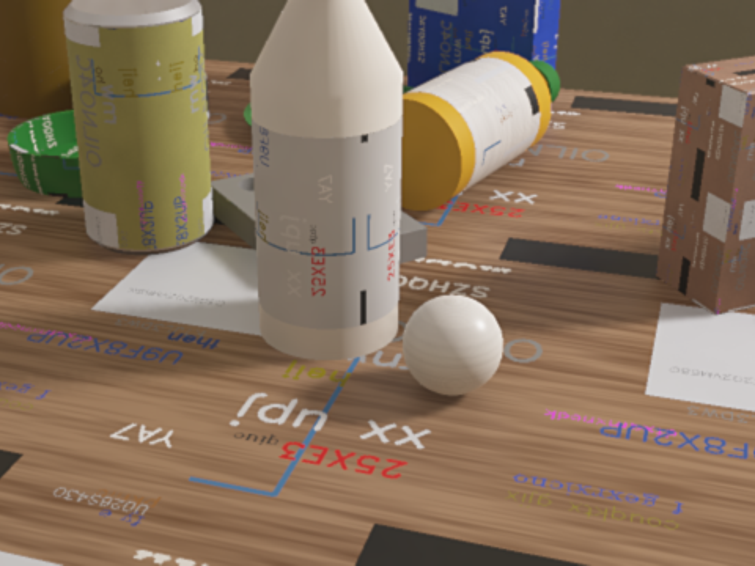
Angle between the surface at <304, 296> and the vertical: 0°
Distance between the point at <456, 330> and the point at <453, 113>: 20 cm
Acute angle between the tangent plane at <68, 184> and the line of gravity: 13°
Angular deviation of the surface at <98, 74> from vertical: 0°
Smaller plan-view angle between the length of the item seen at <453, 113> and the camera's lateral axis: 58°
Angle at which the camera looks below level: 26°
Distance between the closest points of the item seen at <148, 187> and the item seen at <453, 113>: 9 cm
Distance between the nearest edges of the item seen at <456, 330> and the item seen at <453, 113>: 15 cm
